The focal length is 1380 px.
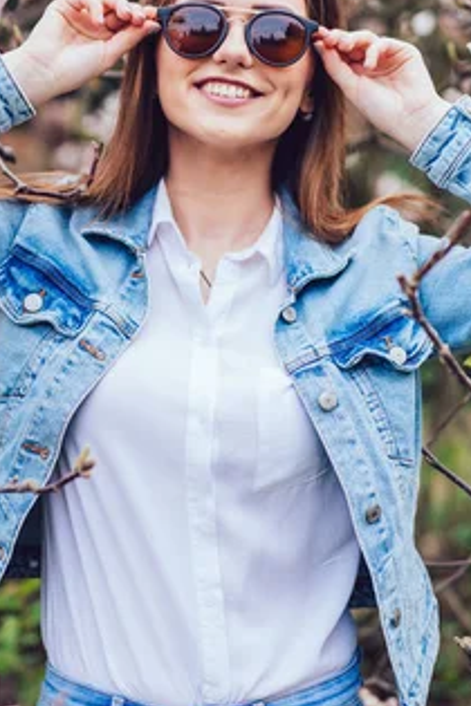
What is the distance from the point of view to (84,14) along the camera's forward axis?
193 cm

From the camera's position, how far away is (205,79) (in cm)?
190

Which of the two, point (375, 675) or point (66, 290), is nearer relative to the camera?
point (66, 290)

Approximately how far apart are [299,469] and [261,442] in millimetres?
76

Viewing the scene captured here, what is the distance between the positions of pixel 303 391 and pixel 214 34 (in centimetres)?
50

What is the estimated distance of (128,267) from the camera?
1965mm

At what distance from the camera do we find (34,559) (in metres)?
2.09

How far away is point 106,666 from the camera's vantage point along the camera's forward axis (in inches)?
74.7

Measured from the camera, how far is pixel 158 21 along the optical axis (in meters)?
1.95

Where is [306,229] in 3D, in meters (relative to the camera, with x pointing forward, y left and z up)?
(2.05, -0.11, 0.18)

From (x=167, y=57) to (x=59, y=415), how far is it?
53cm

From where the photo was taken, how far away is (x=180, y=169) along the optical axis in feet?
6.69

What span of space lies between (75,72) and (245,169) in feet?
0.95

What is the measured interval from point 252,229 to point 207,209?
0.07 m

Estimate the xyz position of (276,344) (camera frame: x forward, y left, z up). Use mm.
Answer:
(1933, -58, 13)

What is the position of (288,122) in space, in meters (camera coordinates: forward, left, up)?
(1.97, -0.08, 0.33)

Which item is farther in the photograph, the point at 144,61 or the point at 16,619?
the point at 16,619

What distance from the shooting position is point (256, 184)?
2.06 metres

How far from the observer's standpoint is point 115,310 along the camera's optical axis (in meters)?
1.92

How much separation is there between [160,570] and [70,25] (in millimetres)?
773
